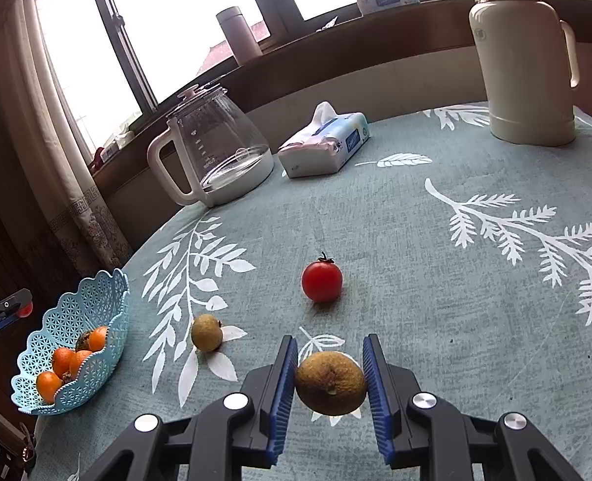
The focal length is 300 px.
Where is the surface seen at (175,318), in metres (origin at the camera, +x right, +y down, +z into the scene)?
(-0.123, 0.075, 0.282)

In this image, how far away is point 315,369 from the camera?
105 mm

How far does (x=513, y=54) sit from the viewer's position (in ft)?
0.730

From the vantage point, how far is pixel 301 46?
56.7cm

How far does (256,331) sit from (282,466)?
0.354 feet

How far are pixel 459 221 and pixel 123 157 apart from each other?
101.4 centimetres

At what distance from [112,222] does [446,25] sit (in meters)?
1.159

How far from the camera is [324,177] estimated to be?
15.82 inches

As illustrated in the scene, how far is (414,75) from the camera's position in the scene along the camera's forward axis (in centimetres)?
53.1

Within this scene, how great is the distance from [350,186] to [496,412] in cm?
27.3

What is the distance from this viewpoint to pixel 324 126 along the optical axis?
428 millimetres

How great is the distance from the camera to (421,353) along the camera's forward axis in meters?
0.146

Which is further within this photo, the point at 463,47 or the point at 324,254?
the point at 463,47

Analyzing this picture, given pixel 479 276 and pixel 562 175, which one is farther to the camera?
pixel 562 175

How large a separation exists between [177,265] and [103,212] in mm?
802

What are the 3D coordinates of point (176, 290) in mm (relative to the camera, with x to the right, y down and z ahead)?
(-139, 54, 325)

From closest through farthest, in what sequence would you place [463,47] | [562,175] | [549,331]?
[549,331]
[562,175]
[463,47]

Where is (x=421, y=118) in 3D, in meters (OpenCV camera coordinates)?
(0.200, -0.207, 0.442)

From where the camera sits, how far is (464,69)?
0.483 m

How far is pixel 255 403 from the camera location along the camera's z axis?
78 mm

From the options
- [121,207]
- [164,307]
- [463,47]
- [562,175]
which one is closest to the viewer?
[562,175]

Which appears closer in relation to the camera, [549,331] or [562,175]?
[549,331]

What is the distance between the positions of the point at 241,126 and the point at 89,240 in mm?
852
